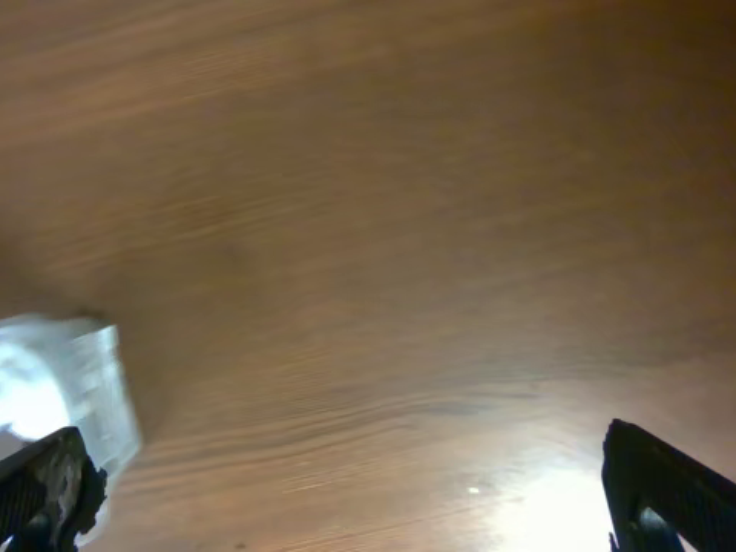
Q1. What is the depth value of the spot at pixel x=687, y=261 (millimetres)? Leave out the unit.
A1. 393

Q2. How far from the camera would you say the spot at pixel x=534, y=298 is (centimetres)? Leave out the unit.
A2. 38.4

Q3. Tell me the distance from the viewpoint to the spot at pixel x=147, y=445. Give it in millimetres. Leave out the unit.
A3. 360

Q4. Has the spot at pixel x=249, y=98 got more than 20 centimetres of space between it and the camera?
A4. Yes.

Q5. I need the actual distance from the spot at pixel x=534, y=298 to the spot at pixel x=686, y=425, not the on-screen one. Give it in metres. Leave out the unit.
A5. 0.155

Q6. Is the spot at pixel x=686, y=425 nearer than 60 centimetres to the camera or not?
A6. Yes.

